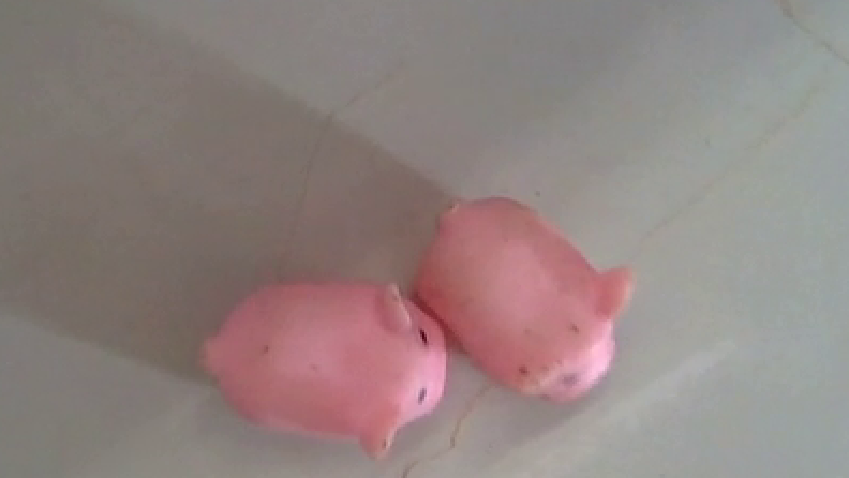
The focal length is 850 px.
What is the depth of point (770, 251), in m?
0.193
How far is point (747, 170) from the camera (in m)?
0.191
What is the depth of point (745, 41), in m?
0.189
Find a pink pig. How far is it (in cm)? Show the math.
Location: (324, 361)
Opposite edges: (224, 325), (443, 388)
Span in the image = √((443 - 224)² + (388 - 325)²) = 228 px
Actual span ≈ 4.4 cm
Distance from the camera = focal length × actual span / span in the image = 850 × 4.4 / 228 = 16.4 cm
